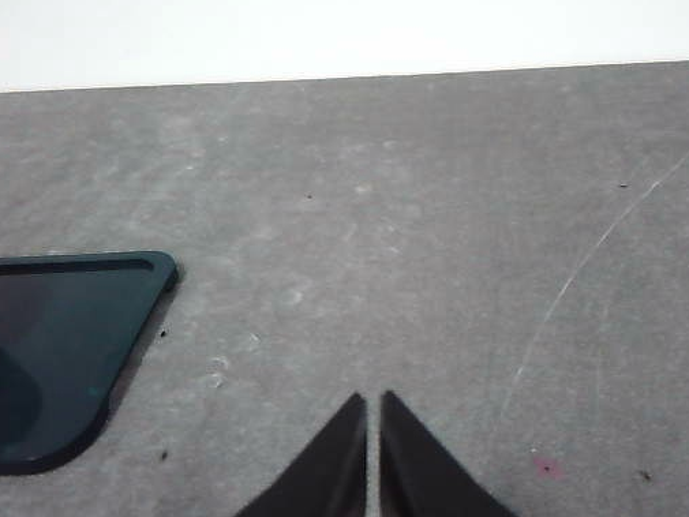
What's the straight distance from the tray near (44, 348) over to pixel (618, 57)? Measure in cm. about 59.7 centimetres
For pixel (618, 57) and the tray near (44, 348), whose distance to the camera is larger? pixel (618, 57)
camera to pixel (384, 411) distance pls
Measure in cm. about 11.1 centimetres
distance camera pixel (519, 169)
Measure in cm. about 45.9 centimetres
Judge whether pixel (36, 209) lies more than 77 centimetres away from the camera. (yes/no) no
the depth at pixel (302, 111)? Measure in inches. about 24.1 inches
